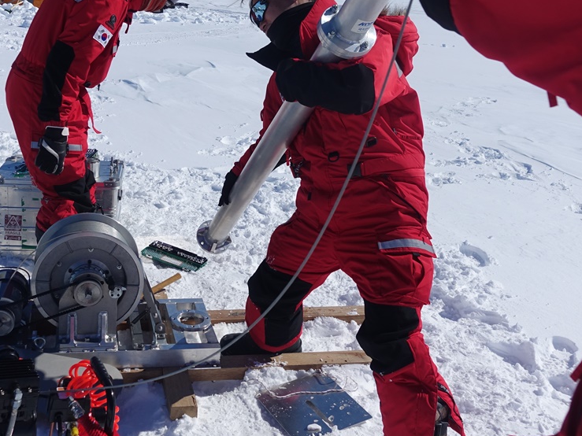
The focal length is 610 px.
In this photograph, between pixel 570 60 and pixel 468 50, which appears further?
pixel 468 50

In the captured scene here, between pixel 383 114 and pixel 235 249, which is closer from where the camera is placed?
pixel 383 114

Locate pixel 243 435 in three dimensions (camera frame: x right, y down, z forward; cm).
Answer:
(-23, 101, 289)

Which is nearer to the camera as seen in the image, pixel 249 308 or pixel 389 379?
pixel 389 379

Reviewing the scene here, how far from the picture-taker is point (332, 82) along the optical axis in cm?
235

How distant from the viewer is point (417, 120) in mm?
2909

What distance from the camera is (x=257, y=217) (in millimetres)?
5245

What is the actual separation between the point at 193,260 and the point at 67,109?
1480 mm

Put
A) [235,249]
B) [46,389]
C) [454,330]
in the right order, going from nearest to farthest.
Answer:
[46,389], [454,330], [235,249]

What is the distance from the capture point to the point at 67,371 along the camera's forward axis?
252 cm

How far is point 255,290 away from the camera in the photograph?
3.26 metres

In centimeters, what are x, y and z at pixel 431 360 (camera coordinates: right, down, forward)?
(54, 56, 253)

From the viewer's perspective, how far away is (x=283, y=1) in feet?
9.87

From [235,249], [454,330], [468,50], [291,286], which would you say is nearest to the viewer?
[291,286]

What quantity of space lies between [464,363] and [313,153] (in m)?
1.57

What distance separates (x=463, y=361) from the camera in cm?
362

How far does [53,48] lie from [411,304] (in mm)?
2480

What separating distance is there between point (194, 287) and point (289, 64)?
222 cm

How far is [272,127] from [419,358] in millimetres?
1185

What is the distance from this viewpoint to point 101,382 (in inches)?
76.8

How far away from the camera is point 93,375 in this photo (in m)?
1.98

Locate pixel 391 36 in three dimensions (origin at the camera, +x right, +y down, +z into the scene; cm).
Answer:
(43, -78, 265)

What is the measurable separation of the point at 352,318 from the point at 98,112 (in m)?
5.16
